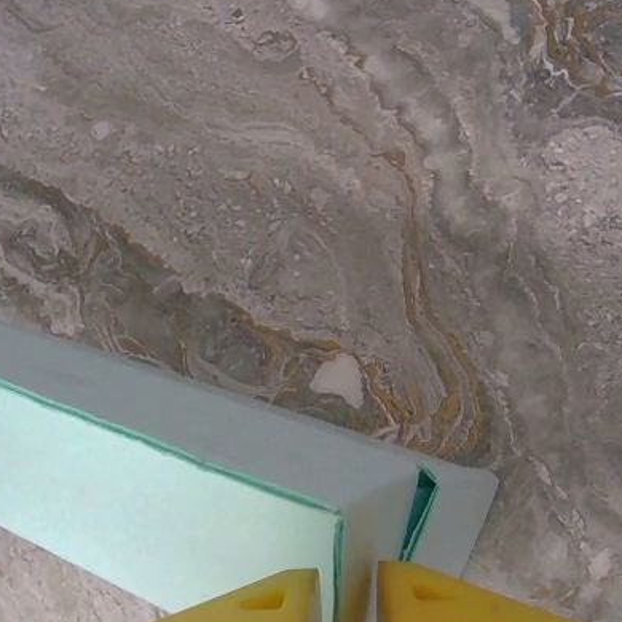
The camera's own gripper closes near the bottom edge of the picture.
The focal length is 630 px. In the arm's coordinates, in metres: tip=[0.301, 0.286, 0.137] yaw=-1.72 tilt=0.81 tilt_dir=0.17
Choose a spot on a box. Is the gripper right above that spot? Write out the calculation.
Box: at (70, 472)
Going straight down, the gripper lands at: (348, 595)
Error right in the picture: about -0.061 m
Error up in the picture: about 0.022 m
Picture right, in the arm's axes = (cos(yaw), sin(yaw)) = (cos(-1.72), sin(-1.72)) = (-0.149, -0.989)
Picture up, in the arm's axes = (-sin(yaw), cos(yaw)) = (0.989, -0.149)
Move = error right * picture right + error up * picture up = -0.061 * (-0.149, -0.989) + 0.022 * (0.989, -0.149) = (0.031, 0.057) m
Target = tip + move = (0.301, 0.286) + (0.031, 0.057) = (0.332, 0.343) m
Length of the move = sqrt(0.031^2 + 0.057^2) = 0.065 m
Lined up (within 0.02 m)? 0.065 >= 0.02, so no
